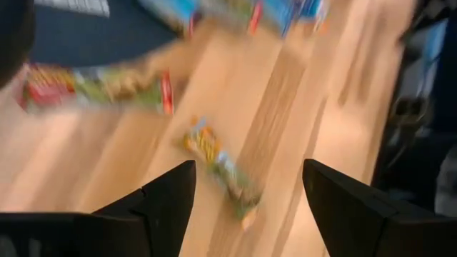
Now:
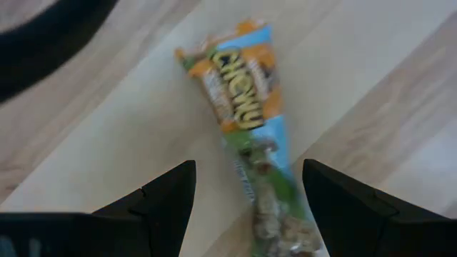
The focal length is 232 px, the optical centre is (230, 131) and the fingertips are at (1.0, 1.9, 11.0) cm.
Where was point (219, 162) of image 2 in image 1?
[205, 178]
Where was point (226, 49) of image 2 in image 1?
[193, 130]
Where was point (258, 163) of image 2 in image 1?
[222, 172]
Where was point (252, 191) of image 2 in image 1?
[224, 182]
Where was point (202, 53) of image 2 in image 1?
[184, 135]
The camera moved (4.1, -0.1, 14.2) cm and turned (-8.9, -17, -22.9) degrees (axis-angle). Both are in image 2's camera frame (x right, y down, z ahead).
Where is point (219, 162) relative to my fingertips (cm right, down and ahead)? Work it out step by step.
Same point in image 1: (205, 178)
Lens distortion: small
With the camera's turn undone = (205, 178) rotated by (8.9, 17, 22.9) degrees = (263, 143)
Shift in x = 263 - 219 = 44 px
Pixels from centre = 263 - 230 = 33 px
Depth = (focal length · move right - pixels from centre · move ahead) / shift = (232 · 4.1 - 33 · 14.2) / 44 = (951.2 - 468.6) / 44 = 482.6 / 44 = 11.0 cm
Right of the camera = (x - centre x) · depth / focal length = (219 - 230) · 11.0 / 232 = -0.5 cm
Down from the camera = (y - centre y) · depth / focal length = (162 - 131) · 11.0 / 232 = 1.5 cm
Offset = (right, down, depth) - fingertips = (-0.5, 1.5, 11.0) - (1.0, 1.9, 11.0) = (-1.5, -0.4, 0.0) cm
Would the fingertips close on that exact spot? yes
